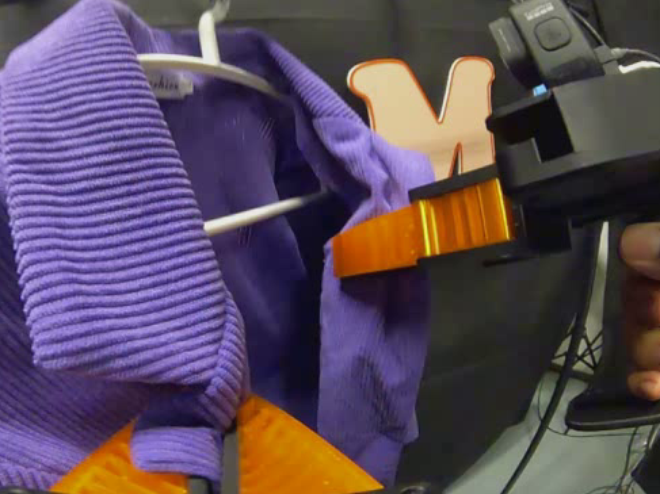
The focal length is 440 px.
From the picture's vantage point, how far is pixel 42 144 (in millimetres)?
96

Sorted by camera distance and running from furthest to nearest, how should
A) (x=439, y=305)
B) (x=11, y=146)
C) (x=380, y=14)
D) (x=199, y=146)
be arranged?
1. (x=439, y=305)
2. (x=380, y=14)
3. (x=199, y=146)
4. (x=11, y=146)

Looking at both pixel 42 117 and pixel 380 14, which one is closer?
pixel 42 117

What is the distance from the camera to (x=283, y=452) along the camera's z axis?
0.104 metres

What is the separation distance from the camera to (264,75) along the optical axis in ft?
0.757

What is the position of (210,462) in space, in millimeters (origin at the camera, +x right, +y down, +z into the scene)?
(-25, 62, 92)

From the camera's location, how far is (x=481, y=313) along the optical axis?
78.3 cm

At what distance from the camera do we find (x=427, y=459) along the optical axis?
32.96 inches

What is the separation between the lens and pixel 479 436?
901 mm

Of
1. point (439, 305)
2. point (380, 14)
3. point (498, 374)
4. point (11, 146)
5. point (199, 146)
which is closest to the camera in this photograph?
point (11, 146)

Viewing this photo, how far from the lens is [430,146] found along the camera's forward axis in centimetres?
66.2

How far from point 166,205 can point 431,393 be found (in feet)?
2.590

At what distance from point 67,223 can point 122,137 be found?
33mm

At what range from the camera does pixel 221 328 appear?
0.115m

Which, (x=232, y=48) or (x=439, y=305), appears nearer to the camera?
(x=232, y=48)

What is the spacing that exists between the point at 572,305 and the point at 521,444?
748 millimetres

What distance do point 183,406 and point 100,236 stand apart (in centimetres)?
5.8

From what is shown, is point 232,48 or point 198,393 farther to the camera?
point 232,48

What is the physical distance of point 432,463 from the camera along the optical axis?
2.796 ft

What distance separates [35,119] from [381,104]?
0.569 metres

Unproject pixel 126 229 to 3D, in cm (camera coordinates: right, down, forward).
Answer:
(-5.4, -0.4, 10.6)

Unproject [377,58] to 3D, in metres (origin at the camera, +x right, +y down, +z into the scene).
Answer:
(0.087, -0.316, 0.600)
